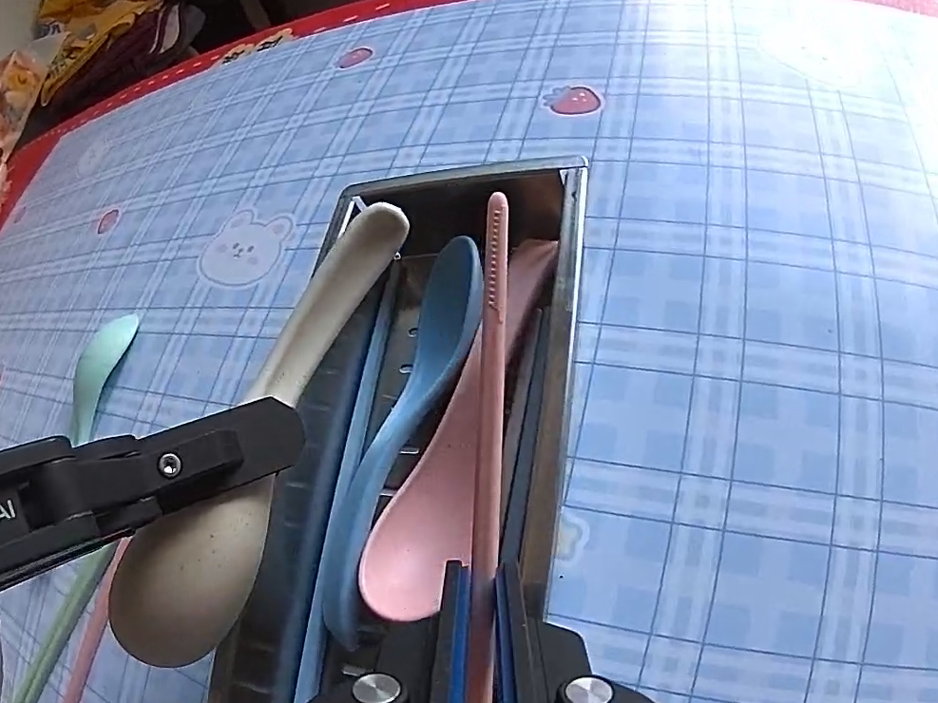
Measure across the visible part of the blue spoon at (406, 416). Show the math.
Real size ≈ 13.9 cm
Opposite edges: (325, 626), (474, 242)
Size in pixels = √((474 - 325)² + (626 - 242)²) = 412 px
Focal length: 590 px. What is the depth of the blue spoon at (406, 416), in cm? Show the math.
Depth = focal length × real size / size in pixels = 590 × 13.9 / 412 = 19.9 cm
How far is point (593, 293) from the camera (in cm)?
21.0
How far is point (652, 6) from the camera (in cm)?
27.3
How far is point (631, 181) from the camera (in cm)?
22.4
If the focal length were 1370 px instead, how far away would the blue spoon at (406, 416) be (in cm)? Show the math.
Depth = focal length × real size / size in pixels = 1370 × 13.9 / 412 = 46.2 cm
